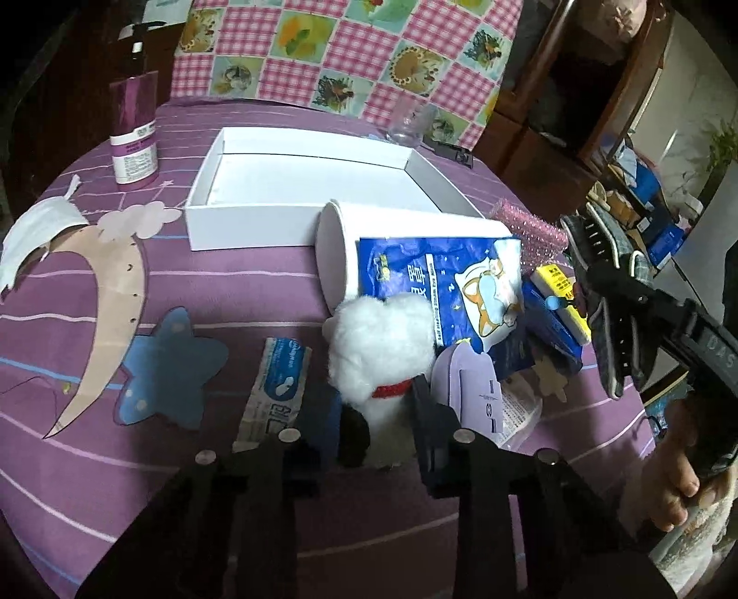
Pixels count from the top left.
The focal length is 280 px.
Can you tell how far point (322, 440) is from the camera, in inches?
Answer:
3.0
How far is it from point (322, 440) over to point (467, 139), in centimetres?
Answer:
73.6
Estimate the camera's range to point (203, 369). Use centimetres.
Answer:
13.0
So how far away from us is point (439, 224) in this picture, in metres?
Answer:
0.168
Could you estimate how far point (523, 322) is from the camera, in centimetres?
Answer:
17.5
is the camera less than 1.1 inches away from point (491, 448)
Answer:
Nope.
